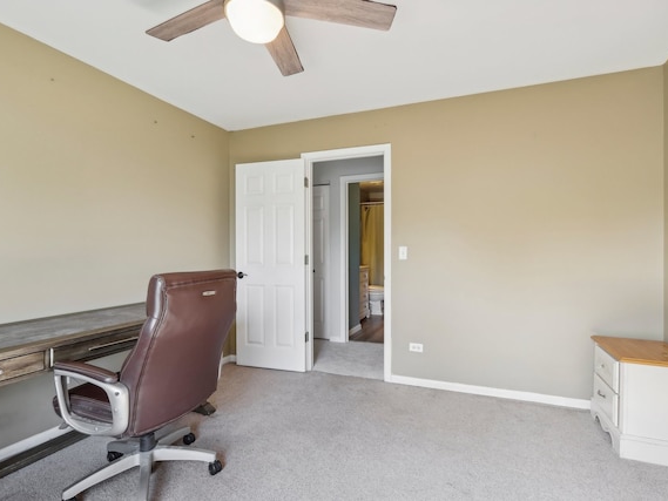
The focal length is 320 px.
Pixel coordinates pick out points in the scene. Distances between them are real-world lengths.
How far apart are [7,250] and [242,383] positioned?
1891 mm

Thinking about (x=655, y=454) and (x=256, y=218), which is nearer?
(x=655, y=454)

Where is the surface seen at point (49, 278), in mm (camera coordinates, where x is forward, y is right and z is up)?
(2099, -1770, -176)

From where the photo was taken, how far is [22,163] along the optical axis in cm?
200

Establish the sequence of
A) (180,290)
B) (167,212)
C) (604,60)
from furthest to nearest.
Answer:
1. (167,212)
2. (604,60)
3. (180,290)

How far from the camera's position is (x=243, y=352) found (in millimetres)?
3415

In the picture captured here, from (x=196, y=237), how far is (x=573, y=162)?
3.29 m

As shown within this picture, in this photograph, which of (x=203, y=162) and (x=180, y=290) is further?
(x=203, y=162)

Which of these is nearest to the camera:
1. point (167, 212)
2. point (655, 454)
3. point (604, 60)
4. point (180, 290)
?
point (180, 290)

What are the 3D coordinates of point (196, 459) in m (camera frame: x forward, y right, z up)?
(1.72, -0.71, -1.09)

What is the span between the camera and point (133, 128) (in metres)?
2.62

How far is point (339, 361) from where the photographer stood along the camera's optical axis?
3.50m

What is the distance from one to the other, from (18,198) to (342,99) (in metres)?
2.32

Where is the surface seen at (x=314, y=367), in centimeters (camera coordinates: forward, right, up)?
(332, -20, -120)

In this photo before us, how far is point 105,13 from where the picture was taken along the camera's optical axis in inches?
72.2

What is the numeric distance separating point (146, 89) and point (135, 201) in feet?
3.00

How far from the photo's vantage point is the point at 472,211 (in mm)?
2657

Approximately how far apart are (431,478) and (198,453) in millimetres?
1213

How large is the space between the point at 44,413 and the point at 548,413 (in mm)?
3353

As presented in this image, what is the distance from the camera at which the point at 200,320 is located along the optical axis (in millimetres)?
1516

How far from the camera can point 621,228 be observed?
7.41 feet

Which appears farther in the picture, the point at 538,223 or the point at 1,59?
the point at 538,223

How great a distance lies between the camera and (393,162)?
2.92m
